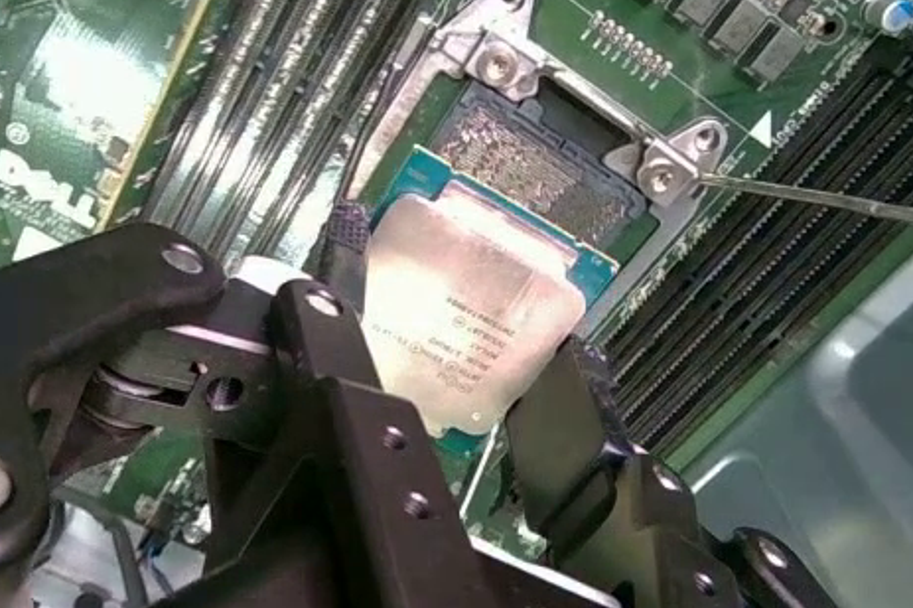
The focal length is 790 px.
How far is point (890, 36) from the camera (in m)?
0.165
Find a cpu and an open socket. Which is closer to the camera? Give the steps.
Cpu: at (466, 308), depth ≈ 14.5 cm
Open socket: at (525, 149), depth ≈ 17.9 cm
Comparison: 14.5 < 17.9
Closer to the camera: cpu
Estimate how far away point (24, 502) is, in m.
0.063
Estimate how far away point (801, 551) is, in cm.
18.3
